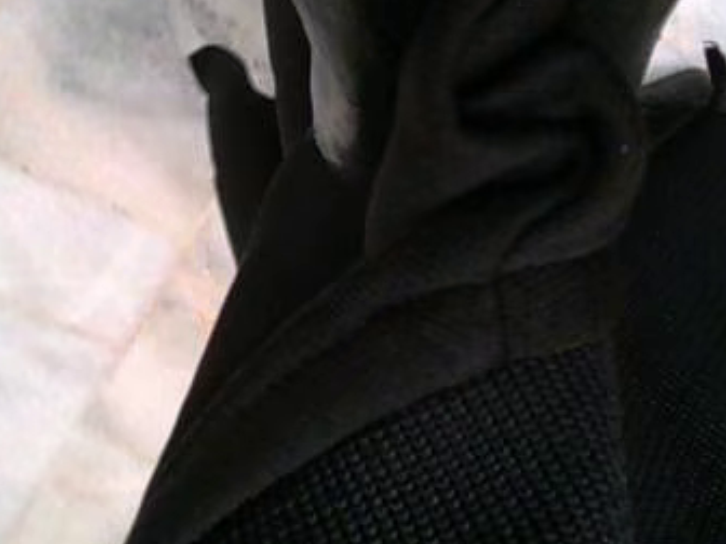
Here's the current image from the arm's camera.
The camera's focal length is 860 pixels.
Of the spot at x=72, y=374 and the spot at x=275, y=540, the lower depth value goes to the spot at x=275, y=540.
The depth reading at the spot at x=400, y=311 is 67 millimeters.
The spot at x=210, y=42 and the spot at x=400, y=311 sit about 736 millimeters from each other.
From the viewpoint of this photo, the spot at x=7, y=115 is 780 millimeters away.
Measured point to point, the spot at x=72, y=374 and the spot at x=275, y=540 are 887 millimeters apart.
